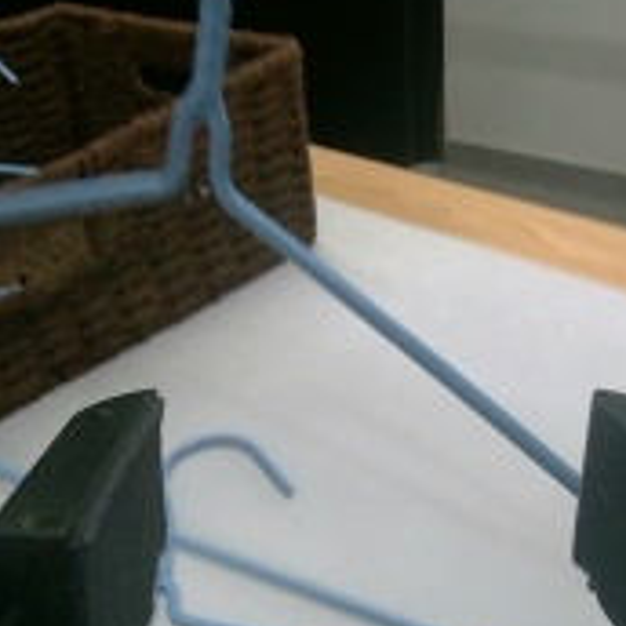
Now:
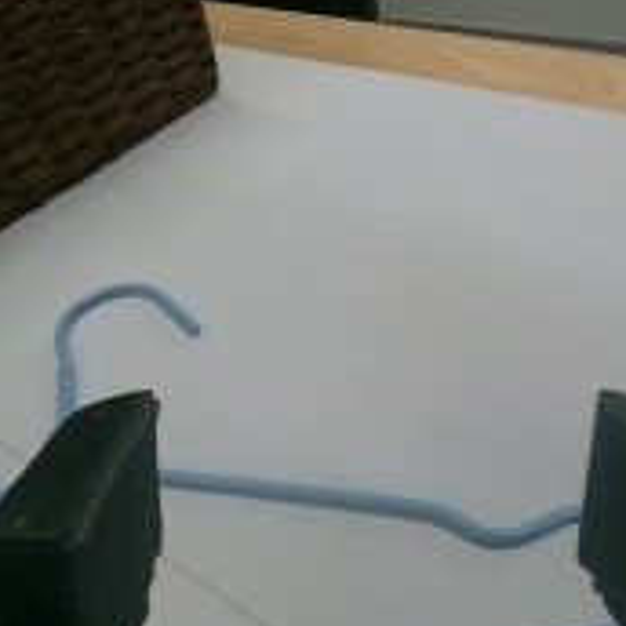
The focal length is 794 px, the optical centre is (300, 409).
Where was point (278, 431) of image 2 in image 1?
[363, 604]
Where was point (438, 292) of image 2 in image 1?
[518, 479]
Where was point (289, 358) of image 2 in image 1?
[375, 530]
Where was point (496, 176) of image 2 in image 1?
[576, 365]
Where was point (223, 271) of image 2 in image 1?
[315, 431]
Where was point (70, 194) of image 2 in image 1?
[174, 333]
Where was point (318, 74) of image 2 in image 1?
[409, 238]
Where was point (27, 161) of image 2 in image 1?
[139, 302]
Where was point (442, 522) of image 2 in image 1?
out of view
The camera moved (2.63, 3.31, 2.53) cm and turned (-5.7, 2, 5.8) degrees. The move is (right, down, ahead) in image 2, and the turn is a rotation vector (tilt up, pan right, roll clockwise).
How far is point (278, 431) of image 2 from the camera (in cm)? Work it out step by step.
In image 1: (363, 604)
Lens distortion: small
Corrected for the turn = (363, 604) rotated by (5.7, -2, -5.8) degrees = (349, 516)
Shift in y = 516 - 431 = 85 px
Pixels from centre = 516 - 409 = 107 px
Depth = (focal length · move down - pixels from centre · move ahead) / shift = (794 · 3.31 - 107 · 2.53) / 85 = (2628.14 - 270.71) / 85 = 2357.43 / 85 = 27.7 cm
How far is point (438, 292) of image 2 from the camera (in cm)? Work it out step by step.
In image 1: (518, 479)
Lens distortion: small
Corrected for the turn = (518, 479) rotated by (5.7, -2, -5.8) degrees = (490, 379)
Shift in y = 379 - 292 = 87 px
Pixels from centre = 379 - 409 = -30 px
Depth = (focal length · move down - pixels from centre · move ahead) / shift = (794 · 3.31 - (-30) · 2.53) / 87 = (2628.14 - (-75.9)) / 87 = 2704.04 / 87 = 31.1 cm
